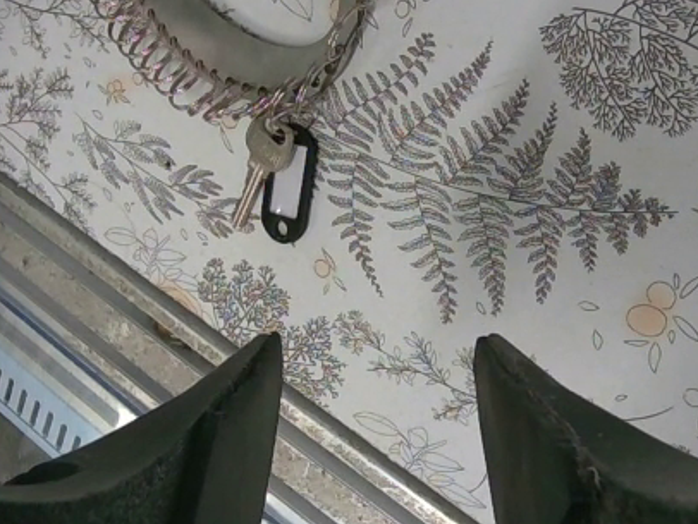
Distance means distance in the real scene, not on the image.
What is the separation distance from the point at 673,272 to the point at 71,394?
0.991 feet

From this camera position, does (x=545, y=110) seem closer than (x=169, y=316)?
Yes

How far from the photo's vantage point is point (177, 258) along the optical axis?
0.312 meters

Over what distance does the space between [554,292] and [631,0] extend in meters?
0.098

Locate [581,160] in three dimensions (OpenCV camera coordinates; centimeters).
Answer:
(7.8, -3.4, 22.1)

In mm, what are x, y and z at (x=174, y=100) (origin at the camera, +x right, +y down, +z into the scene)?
(-75, -70, 294)

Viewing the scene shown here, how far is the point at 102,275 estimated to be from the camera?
1.106ft

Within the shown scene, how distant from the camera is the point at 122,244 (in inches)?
12.84

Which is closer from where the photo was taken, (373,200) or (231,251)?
(373,200)

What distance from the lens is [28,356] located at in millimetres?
375

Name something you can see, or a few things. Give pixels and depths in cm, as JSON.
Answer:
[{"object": "black-tagged key", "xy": [282, 194], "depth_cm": 27.6}]

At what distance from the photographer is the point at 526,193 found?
0.232 meters

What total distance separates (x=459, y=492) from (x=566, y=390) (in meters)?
0.177

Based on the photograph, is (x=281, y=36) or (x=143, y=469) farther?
(x=281, y=36)

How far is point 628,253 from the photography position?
0.220 m

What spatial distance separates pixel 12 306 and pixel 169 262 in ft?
0.387

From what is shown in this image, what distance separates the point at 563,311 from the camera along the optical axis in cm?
23.4

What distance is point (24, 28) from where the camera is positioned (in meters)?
0.327
